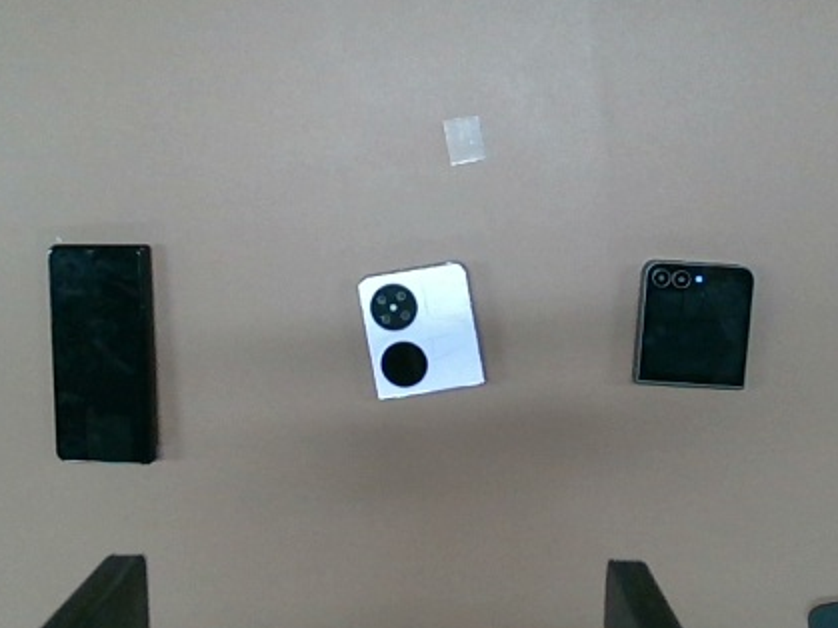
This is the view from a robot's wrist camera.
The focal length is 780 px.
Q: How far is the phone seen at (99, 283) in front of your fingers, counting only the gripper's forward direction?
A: Approx. 15.1 inches
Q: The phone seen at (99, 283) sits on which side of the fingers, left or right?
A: Left
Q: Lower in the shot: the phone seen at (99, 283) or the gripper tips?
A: The gripper tips
